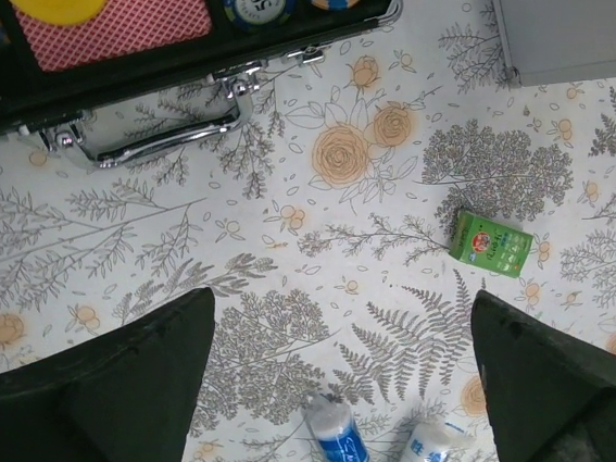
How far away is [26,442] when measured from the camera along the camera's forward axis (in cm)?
6.6

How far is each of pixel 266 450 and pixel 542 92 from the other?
338 mm

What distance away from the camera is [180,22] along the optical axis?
0.256m

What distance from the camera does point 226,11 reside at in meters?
0.258

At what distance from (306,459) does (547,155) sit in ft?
0.985

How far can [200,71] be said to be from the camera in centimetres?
25.0

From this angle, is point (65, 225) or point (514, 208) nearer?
point (65, 225)

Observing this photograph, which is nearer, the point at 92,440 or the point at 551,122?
the point at 92,440

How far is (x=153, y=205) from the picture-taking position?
29.7cm

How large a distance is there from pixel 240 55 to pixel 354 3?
72 millimetres

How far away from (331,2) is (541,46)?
0.439 feet

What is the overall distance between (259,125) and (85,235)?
12.5cm

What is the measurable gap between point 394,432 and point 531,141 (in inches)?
10.00

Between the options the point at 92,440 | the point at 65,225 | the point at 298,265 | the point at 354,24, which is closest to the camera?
the point at 92,440

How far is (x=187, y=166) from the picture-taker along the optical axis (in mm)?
296

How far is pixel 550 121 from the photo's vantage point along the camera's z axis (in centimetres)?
33.9

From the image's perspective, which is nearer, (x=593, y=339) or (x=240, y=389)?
(x=240, y=389)

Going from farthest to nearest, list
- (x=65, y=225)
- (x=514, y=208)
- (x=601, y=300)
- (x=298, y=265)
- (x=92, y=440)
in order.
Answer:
(x=601, y=300) → (x=514, y=208) → (x=298, y=265) → (x=65, y=225) → (x=92, y=440)

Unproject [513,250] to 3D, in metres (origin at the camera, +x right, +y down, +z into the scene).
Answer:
(0.154, 0.015, 0.338)

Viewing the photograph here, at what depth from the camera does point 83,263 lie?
29.6 cm

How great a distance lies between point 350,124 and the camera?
31.0 centimetres

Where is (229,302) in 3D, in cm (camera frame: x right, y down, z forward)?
(-5.2, 4.9, 32.1)

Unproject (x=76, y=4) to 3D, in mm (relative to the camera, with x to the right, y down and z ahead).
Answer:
(-114, -112, 242)
